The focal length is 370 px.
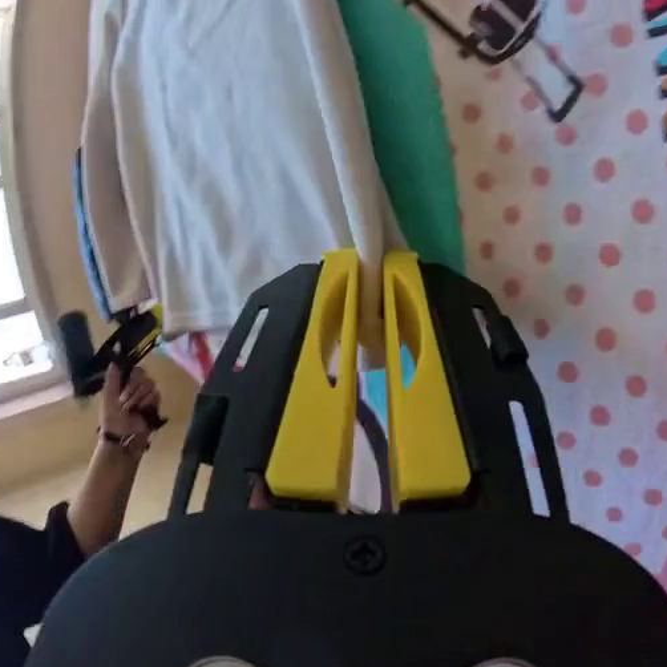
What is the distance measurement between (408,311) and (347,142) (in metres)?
0.057

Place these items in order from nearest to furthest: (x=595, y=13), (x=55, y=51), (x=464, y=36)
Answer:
(x=595, y=13) < (x=464, y=36) < (x=55, y=51)

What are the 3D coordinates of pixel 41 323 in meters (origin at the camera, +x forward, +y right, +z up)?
(0.997, -0.940, -0.009)

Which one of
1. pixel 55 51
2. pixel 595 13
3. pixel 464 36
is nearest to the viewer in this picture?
pixel 595 13

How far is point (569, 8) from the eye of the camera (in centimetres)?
6.2

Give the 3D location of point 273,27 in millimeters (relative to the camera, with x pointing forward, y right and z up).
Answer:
(138, -32, 145)

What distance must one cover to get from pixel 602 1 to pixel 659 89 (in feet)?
0.095

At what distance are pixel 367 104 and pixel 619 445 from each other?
151mm

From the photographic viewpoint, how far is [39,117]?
0.752 m

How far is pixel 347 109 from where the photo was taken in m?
0.105

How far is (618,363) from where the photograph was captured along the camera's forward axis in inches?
3.50

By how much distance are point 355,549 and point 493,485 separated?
1.06 inches

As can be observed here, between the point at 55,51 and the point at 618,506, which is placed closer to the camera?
the point at 618,506

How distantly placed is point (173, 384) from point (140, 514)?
1.555 feet

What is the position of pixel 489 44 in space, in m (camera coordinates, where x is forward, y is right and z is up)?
(0.085, 0.048, 0.087)

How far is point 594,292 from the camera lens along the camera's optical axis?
90 millimetres

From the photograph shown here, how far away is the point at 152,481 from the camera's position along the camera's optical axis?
41.70 inches

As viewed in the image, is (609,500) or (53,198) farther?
(53,198)

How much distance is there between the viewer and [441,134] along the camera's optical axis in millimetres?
111

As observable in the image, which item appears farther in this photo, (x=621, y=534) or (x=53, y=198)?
(x=53, y=198)

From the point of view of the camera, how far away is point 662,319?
0.248 feet

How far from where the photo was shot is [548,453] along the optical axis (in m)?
0.065

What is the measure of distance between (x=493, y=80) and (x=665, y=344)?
0.307 ft
